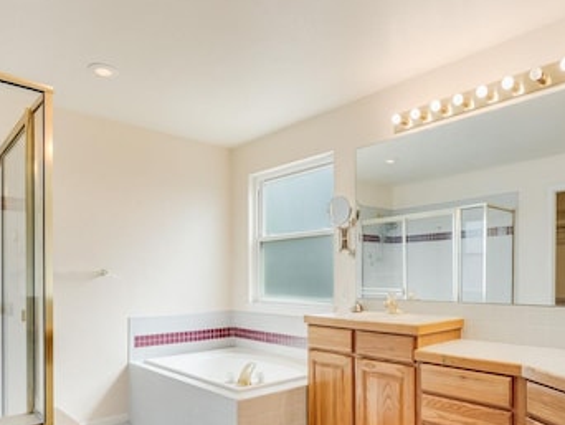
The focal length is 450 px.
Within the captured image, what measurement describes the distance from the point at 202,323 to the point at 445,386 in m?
2.52

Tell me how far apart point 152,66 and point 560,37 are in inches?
86.1

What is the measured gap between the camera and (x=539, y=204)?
7.38 ft

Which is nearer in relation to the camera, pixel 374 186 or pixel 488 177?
pixel 488 177

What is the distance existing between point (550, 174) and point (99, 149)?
10.2 feet

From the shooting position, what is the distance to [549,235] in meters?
2.20

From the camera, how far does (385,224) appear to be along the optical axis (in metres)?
2.97

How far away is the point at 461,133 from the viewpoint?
2616 mm

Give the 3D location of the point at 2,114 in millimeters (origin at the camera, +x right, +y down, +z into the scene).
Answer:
(-1351, -447, 2363)

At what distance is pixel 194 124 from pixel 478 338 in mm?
2681

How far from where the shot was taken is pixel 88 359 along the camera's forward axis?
341 cm

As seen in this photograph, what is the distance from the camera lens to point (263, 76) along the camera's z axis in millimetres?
2960

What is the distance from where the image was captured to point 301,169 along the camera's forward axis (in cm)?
385

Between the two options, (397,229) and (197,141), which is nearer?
(397,229)

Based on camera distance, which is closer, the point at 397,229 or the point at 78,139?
the point at 397,229

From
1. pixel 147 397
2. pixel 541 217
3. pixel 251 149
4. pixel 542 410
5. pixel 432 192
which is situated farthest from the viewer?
pixel 251 149

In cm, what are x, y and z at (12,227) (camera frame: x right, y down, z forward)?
(-136, 10, 237)

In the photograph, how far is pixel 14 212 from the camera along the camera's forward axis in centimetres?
237

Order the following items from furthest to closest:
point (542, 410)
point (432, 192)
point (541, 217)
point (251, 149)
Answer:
1. point (251, 149)
2. point (432, 192)
3. point (541, 217)
4. point (542, 410)

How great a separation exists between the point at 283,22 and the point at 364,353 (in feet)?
5.78

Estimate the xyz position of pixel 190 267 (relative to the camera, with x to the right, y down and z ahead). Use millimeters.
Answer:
(-809, 513, 4049)

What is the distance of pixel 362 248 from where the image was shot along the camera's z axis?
3.10 m

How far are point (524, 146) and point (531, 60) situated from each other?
0.43 metres
